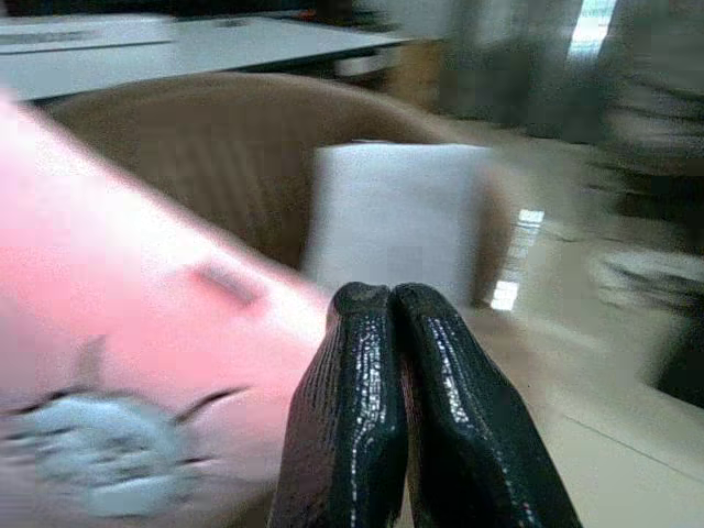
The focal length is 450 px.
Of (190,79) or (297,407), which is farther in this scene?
(190,79)

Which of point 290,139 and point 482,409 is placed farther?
point 290,139

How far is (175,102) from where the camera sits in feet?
2.463

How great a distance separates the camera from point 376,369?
66mm

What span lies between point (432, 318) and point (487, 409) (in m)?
0.019

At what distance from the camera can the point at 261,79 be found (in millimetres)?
824

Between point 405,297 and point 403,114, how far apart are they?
80.6 centimetres

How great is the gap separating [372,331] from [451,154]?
0.681 meters

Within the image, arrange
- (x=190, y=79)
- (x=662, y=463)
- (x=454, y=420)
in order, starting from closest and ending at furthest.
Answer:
(x=454, y=420)
(x=190, y=79)
(x=662, y=463)

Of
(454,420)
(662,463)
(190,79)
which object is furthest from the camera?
(662,463)

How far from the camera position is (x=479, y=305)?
2.741ft

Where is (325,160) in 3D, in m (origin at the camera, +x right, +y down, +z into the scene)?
(-0.043, -0.170, 0.762)

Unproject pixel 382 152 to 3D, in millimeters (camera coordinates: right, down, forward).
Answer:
(52, -173, 719)

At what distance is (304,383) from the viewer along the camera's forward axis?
0.070 meters

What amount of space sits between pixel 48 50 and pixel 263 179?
0.635 meters

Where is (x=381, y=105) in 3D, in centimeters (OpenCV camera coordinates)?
(5.9, -29.5, 84.8)

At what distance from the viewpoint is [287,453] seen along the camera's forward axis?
0.062m

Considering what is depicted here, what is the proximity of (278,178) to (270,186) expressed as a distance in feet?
0.071

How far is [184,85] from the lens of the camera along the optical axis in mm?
774

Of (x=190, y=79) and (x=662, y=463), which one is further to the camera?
(x=662, y=463)

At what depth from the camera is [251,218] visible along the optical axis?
78.4 centimetres

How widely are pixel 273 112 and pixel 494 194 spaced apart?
42.0 cm

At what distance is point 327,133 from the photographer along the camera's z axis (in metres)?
0.826
